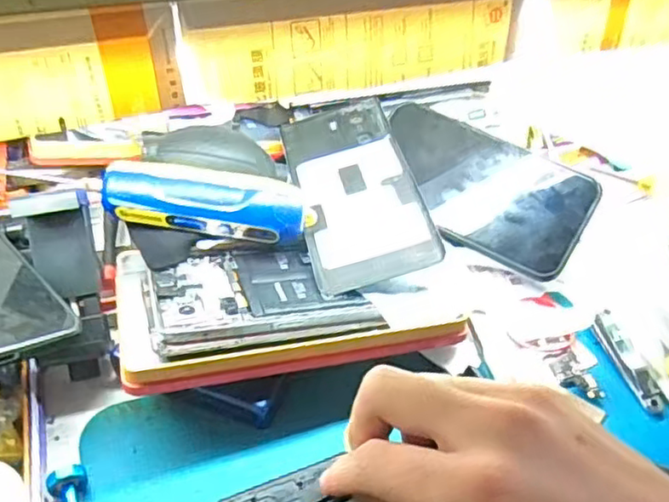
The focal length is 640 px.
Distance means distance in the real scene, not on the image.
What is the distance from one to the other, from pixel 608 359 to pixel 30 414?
30.6 cm

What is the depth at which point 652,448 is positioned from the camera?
321 mm

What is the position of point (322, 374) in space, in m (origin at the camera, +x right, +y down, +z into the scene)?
(-0.006, 0.065, 0.335)

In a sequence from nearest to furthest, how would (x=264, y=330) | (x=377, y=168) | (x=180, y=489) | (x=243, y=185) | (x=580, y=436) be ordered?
(x=580, y=436) → (x=180, y=489) → (x=264, y=330) → (x=243, y=185) → (x=377, y=168)

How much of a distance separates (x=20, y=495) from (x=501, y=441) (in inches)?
8.18

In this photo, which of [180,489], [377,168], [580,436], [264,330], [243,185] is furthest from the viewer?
[377,168]

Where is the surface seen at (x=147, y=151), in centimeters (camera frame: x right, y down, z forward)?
(-11.4, -6.0, 38.8)

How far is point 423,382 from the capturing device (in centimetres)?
24.1

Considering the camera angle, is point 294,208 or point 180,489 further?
point 294,208

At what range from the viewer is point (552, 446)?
0.716ft

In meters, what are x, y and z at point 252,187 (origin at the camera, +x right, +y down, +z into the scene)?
(-0.047, -0.036, 0.362)

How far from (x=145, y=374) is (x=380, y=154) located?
20.4 cm

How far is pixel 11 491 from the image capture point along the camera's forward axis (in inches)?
10.96

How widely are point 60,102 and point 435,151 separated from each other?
0.797 feet

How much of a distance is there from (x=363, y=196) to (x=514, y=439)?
8.18 inches

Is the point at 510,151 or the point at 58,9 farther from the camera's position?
the point at 510,151

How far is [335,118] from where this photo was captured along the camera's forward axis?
451 millimetres

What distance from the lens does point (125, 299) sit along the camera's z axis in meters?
0.334

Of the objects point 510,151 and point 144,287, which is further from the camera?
point 510,151

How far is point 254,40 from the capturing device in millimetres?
266

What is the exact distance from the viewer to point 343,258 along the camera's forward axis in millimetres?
368

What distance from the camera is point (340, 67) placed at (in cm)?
28.2
